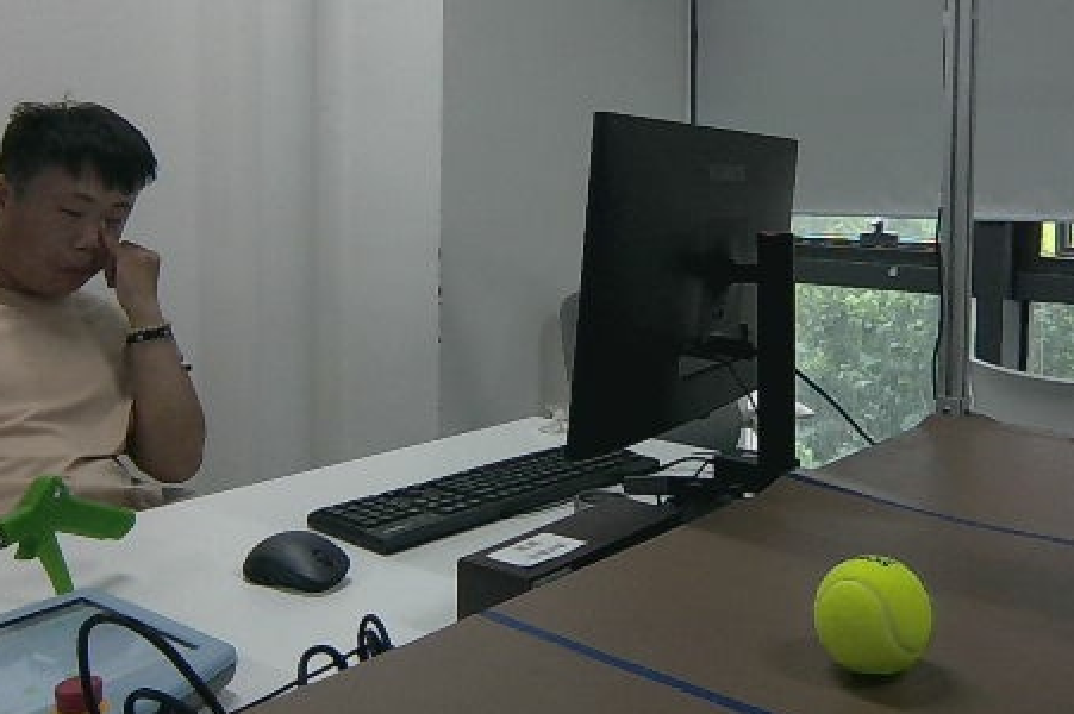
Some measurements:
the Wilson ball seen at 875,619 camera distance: 62.9 centimeters
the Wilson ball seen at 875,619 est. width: 6.8 centimeters
